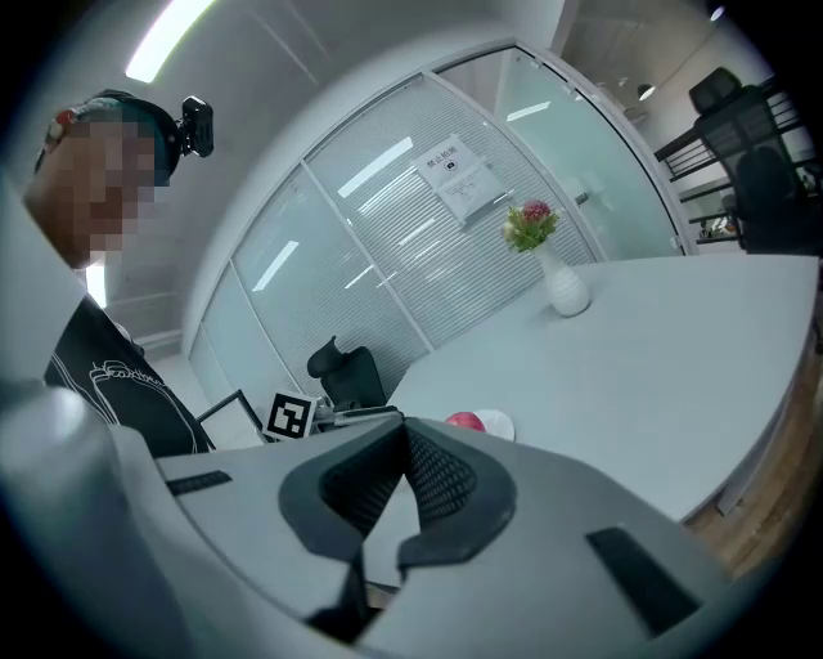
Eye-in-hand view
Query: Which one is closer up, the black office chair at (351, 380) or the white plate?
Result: The white plate
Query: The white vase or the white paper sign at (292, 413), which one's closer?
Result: The white paper sign
